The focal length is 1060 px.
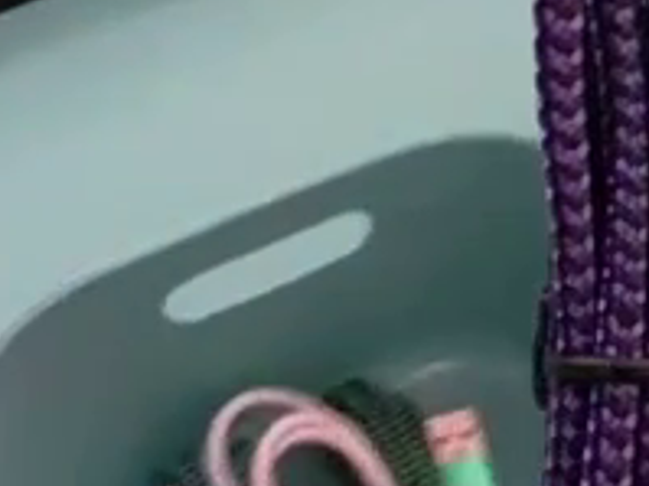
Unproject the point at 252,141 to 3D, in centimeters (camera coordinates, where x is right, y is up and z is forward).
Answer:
(-2.0, 2.9, 32.8)

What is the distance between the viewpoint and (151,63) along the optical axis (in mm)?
346

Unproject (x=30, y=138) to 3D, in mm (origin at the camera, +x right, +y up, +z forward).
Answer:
(-85, 29, 335)

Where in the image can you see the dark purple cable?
(627,243)

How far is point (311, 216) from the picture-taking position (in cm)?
23.2

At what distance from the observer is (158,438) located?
264 mm

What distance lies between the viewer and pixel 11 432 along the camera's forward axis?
0.22 metres

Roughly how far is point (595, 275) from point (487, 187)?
5.91 inches

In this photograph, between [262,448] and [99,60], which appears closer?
[262,448]

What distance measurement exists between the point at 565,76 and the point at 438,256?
164 millimetres

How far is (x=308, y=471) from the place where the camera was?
270 millimetres

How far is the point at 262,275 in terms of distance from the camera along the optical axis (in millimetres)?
240

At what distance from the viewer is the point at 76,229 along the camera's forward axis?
31.8 cm

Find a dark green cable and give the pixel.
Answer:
[409, 438]

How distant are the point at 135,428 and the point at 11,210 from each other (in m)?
0.10

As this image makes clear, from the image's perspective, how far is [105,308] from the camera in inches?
8.81

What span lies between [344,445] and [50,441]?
6.9 cm
